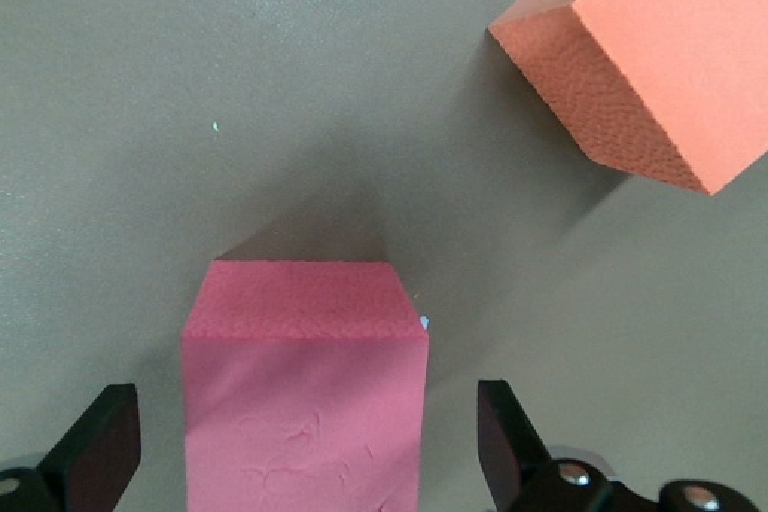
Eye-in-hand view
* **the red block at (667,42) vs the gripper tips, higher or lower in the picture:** Higher.
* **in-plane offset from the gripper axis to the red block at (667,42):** Right: 8.4 cm; up: 9.5 cm.
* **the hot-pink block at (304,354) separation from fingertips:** 3.8 cm.
